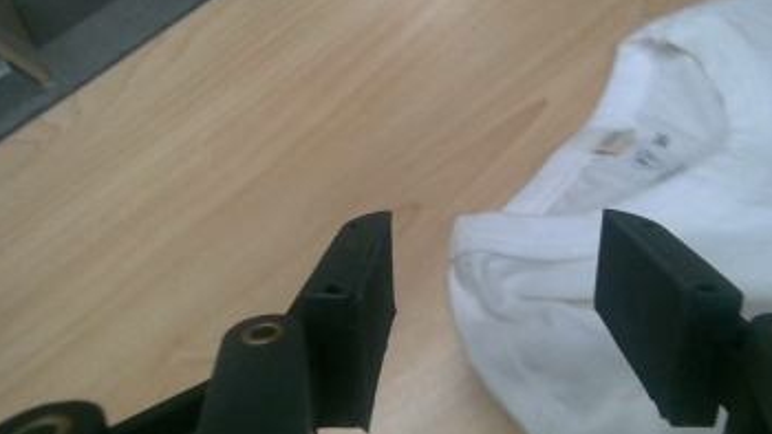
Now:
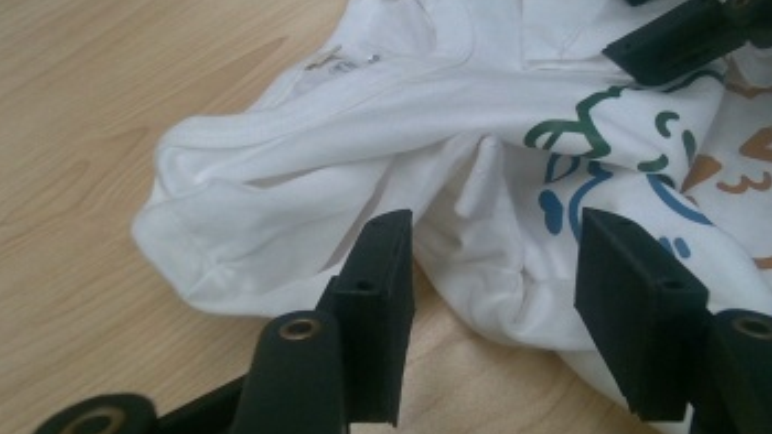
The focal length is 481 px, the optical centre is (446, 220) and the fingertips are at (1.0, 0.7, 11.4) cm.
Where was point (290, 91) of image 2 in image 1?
[576, 176]
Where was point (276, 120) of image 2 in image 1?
[593, 231]
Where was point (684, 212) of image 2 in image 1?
out of view
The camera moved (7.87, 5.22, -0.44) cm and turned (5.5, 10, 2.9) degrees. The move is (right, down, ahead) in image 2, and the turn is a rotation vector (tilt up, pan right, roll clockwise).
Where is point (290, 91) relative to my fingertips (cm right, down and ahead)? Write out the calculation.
Same point in image 1: (576, 176)
Lens distortion: small
Corrected for the turn = (576, 176) rotated by (-5.5, -10, -2.9) degrees = (488, 219)
Parallax in x = 488 − 290 = 198 px
Pixels from centre = 488 − 446 = 42 px
Depth = (focal length × move right − pixels from centre × move ahead) ÷ parallax = (481 × 7.87 − 42 × (-0.44)) ÷ 198 = (3785.47 − (-18.48)) ÷ 198 = 3803.95 ÷ 198 = 19.2 cm
Right of the camera = (x − centre x) × depth ÷ focal length = (290 − 446) × 19.2 ÷ 481 = -6.2 cm
Down from the camera = (y − centre y) × depth ÷ focal length = (91 − 220) × 19.2 ÷ 481 = -5.1 cm
From the fingertips = (right, down, depth) − fingertips = (-6.2, -5.1, 19.2) − (1.0, 0.7, 11.4) = (-7.2, -5.8, 7.8) cm
Would the fingertips close on that exact spot? no
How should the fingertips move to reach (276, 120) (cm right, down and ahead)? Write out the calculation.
Same point in image 1: (593, 231)
Lens distortion: small
Corrected for the turn = (593, 231) rotated by (-5.5, -10, -2.9) degrees = (507, 271)
Parallax in x = 507 − 276 = 231 px
Pixels from centre = 507 − 446 = 61 px
Depth = (focal length × move right − pixels from centre × move ahead) ÷ parallax = (481 × 7.87 − 61 × (-0.44)) ÷ 231 = (3785.47 − (-26.84)) ÷ 231 = 3812.31 ÷ 231 = 16.5 cm
Right of the camera = (x − centre x) × depth ÷ focal length = (276 − 446) × 16.5 ÷ 481 = -5.8 cm
Down from the camera = (y − centre y) × depth ÷ focal length = (120 − 220) × 16.5 ÷ 481 = -3.4 cm
From the fingertips = (right, down, depth) − fingertips = (-5.8, -3.4, 16.5) − (1.0, 0.7, 11.4) = (-6.8, -4.1, 5.1) cm
Would the fingertips close on that exact spot? no
